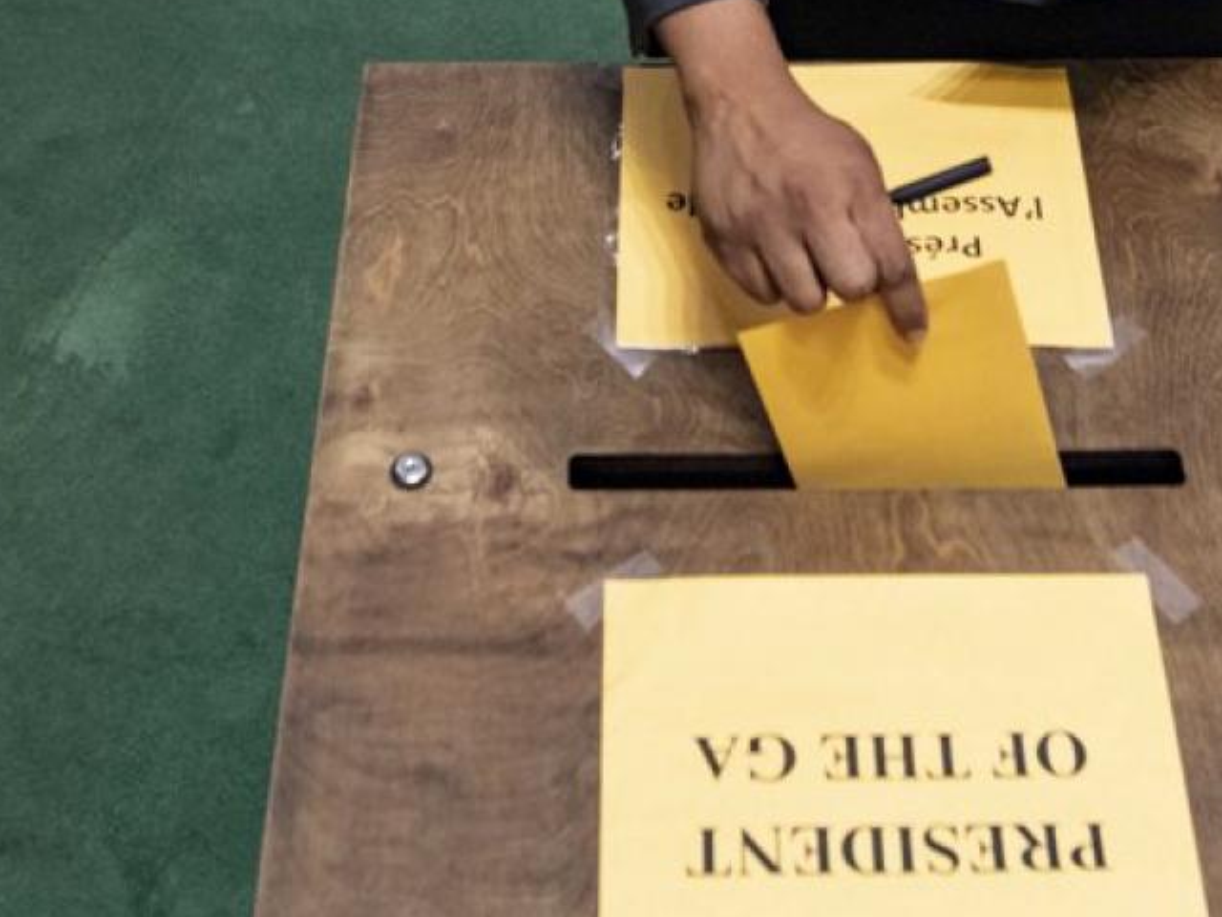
Q1. Depth of the black ballot slot at (781, 478) from the viewer? Give it in millimeters. Just the number.
A1. 1088

Q2. Give me a length estimate for the black ballot slot at (781, 478). Give it in millimeters. Just the number.
A2. 270

